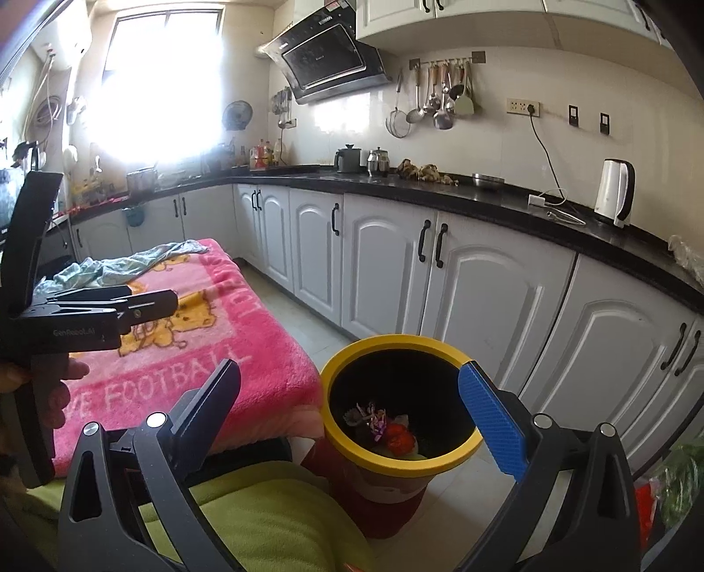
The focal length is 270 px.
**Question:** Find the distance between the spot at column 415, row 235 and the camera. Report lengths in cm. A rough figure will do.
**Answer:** 78 centimetres

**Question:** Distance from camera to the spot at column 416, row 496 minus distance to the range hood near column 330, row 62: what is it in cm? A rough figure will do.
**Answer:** -80 centimetres

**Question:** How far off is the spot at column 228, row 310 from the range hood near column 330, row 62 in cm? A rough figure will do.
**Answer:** 162 centimetres

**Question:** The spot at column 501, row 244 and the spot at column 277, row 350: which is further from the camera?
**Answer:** The spot at column 501, row 244

